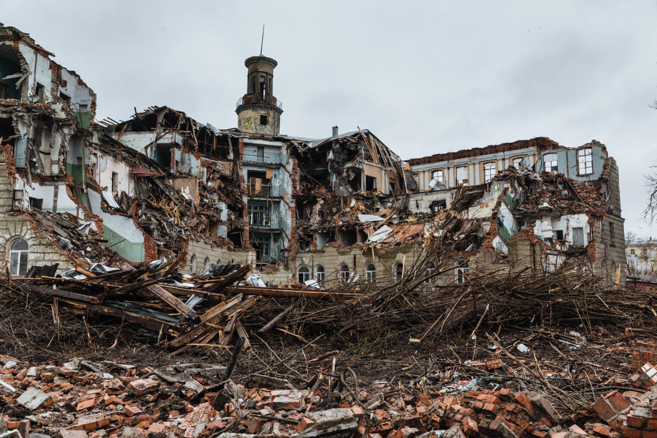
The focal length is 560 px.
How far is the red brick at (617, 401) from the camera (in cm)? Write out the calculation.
Edge pixels: (610, 392), (625, 408)
Real size ≈ 20.8 cm
Size in pixels = sqrt((625 - 610)^2 + (408 - 392)^2) = 22 px
Distance = focal length * real size / size in pixels = 560 * 20.8 / 22 = 529.5 cm
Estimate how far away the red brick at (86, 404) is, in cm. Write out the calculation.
Edge pixels: (75, 407), (95, 402)
Real size ≈ 22.8 cm
Size in pixels = sqrt((95 - 75)^2 + (407 - 402)^2) = 21 px
Distance = focal length * real size / size in pixels = 560 * 22.8 / 21 = 608.0 cm
